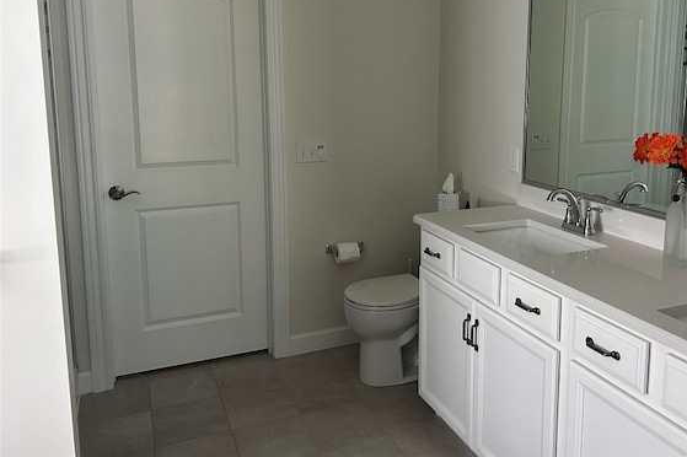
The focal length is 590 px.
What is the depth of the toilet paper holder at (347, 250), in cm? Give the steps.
Endpoints: (325, 253), (364, 248)
Actual size ≈ 21.1 cm
Apparent size = sqrt((364 - 325)^2 + (253 - 248)^2) = 39 px
Distance = focal length * actual size / apparent size = 590 * 21.1 / 39 = 319.2 cm
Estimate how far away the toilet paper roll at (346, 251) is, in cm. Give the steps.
Endpoints: (335, 252), (361, 252)
Actual size ≈ 14.1 cm
Apparent size = 361 - 335 = 26 px
Distance = focal length * actual size / apparent size = 590 * 14.1 / 26 = 320.0 cm
